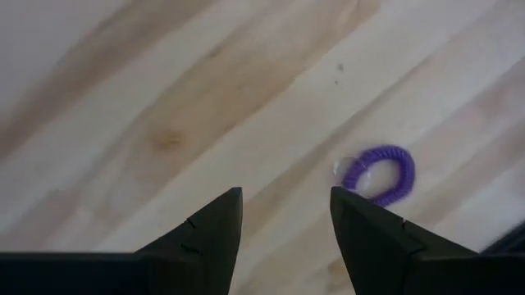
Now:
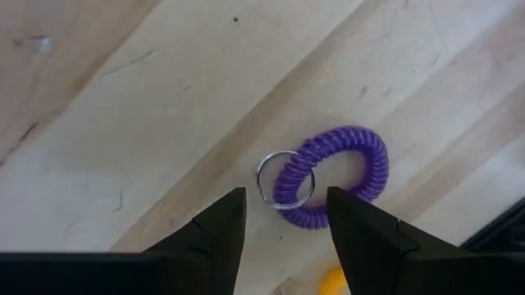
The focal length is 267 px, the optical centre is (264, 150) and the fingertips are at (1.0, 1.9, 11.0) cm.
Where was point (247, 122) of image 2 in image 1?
[333, 136]
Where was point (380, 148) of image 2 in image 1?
[409, 161]
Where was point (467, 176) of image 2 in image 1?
[475, 193]
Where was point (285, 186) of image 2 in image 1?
[350, 177]
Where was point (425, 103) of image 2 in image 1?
[440, 136]
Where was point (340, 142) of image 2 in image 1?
[386, 153]
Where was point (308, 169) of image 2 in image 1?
[364, 169]
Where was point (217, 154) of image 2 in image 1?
[314, 152]
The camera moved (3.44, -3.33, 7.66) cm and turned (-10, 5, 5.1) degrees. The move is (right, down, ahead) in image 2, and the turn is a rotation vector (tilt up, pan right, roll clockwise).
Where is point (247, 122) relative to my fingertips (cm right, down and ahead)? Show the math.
Same point in image 1: (333, 136)
Lens distortion: small
Corrected for the turn = (333, 136) rotated by (10, -5, -5.1) degrees = (306, 84)
Shift in x = 306 - 247 = 59 px
Pixels from centre = 306 - 264 = 42 px
Depth = (focal length * move right - pixels from centre * move ahead) / shift = (267 * 3.44 - 42 * 7.66) / 59 = (918.48 - 321.72) / 59 = 596.76 / 59 = 10.1 cm
Right of the camera = (x - centre x) * depth / focal length = (247 - 264) * 10.1 / 267 = -0.6 cm
Down from the camera = (y - centre y) * depth / focal length = (122 - 150) * 10.1 / 267 = -1.1 cm
Offset = (right, down, depth) - fingertips = (-0.6, -1.1, 10.1) - (1.0, 1.9, 11.0) = (-1.6, -3.0, -0.9) cm
Would closing now pinch that exact spot? no
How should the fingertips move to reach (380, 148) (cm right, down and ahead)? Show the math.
Same point in image 1: (409, 161)
Lens distortion: small
Corrected for the turn = (409, 161) rotated by (10, -5, -5.1) degrees = (380, 103)
Shift in y = 103 - 148 = -45 px
Pixels from centre = 103 - 150 = -47 px
Depth = (focal length * move down - pixels from centre * move ahead) / shift = (267 * (-3.33) - (-47) * 7.66) / (-45) = (-889.11 - (-360.02)) / (-45) = -529.09 / (-45) = 11.8 cm
Right of the camera = (x - centre x) * depth / focal length = (380 - 264) * 11.8 / 267 = 5.1 cm
Down from the camera = (y - centre y) * depth / focal length = (148 - 150) * 11.8 / 267 = -0.1 cm
Offset = (right, down, depth) - fingertips = (5.1, -0.1, 11.8) - (1.0, 1.9, 11.0) = (4.1, -2.0, 0.8) cm
Would closing now pinch that exact spot? maybe
